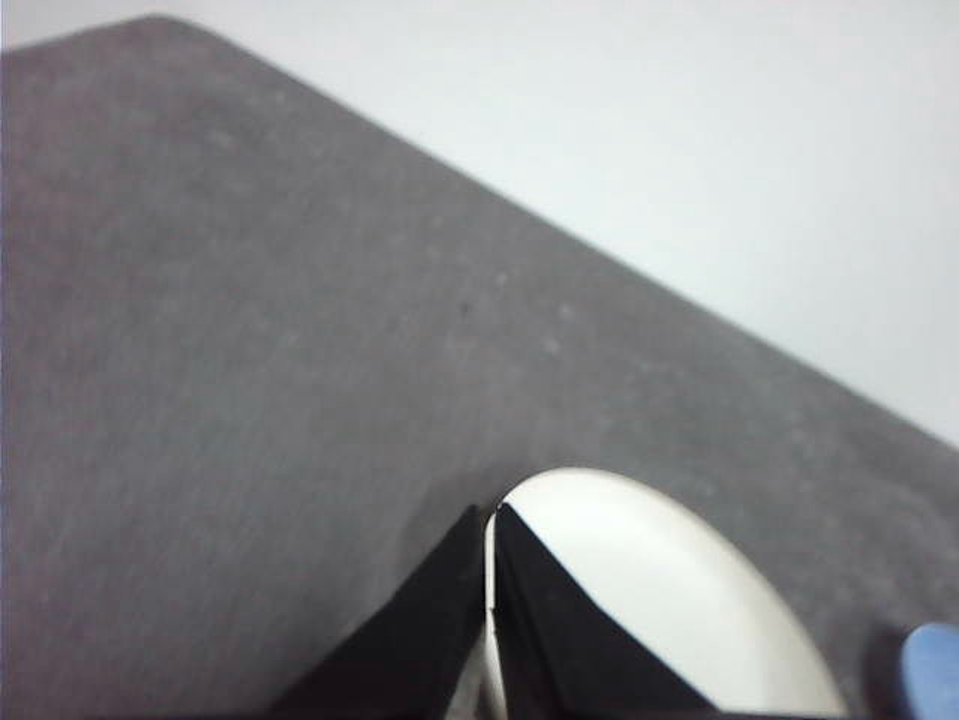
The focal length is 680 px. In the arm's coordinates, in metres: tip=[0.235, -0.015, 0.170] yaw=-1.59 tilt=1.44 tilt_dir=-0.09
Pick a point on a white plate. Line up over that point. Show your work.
White plate: at (660, 587)
Spot straight below the gripper: below the image
Gap right in the image ≈ 0.171 m
Gap up in the image ≈ 0.166 m
Image right, in the arm's axes = (cos(yaw), sin(yaw)) = (cos(-1.59), sin(-1.59)) = (-0.019, -1.000)
Image up, in the arm's axes = (-sin(yaw), cos(yaw)) = (1.000, -0.019)
Move = gap right × image right + gap up × image up = 0.171 × (-0.019, -1.000) + 0.166 × (1.000, -0.019) = (0.163, -0.174) m
New position = tip + move = (0.235, -0.015) + (0.163, -0.174) = (0.398, -0.189) m
Length of the move = √(0.163² + (-0.174)²) = 0.238 m
Lined up to begin with (within 0.02 m)? 0.238 ≥ 0.02, so no
